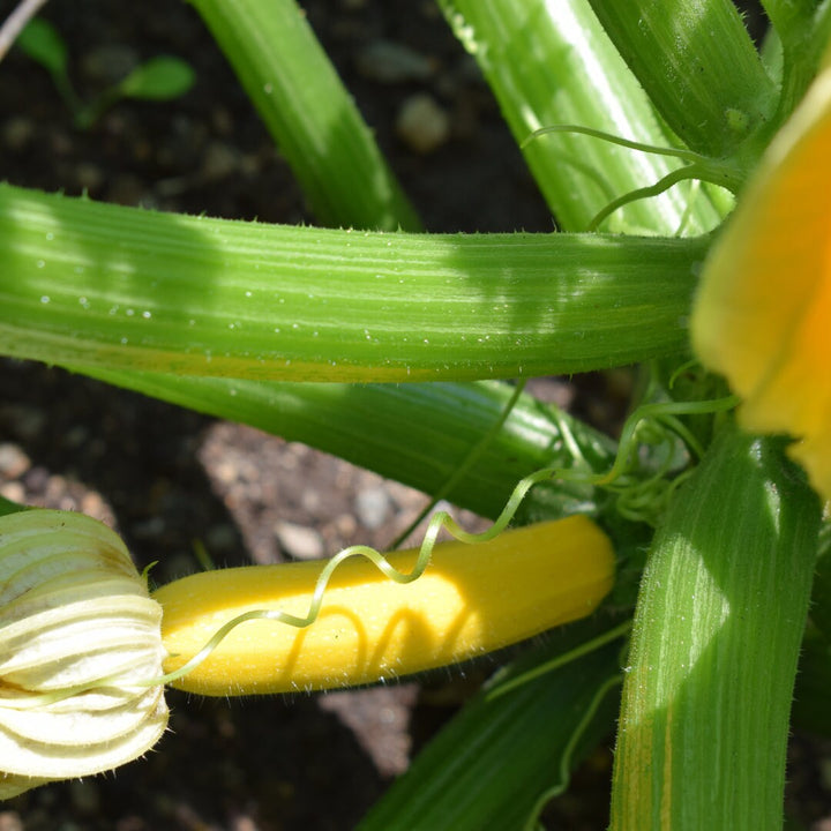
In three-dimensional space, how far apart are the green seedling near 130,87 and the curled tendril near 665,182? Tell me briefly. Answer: approx 0.230 metres
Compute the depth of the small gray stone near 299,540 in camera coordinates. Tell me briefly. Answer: 0.494 metres from the camera.
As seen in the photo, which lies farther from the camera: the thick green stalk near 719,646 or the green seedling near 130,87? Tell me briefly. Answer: The green seedling is farther.
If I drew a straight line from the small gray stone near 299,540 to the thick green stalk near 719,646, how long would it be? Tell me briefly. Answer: approx 0.184 metres
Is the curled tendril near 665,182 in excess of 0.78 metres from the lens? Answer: nope
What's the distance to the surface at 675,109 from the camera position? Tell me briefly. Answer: The depth is 0.341 metres.
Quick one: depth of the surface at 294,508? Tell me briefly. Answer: Looks like 0.501 metres.
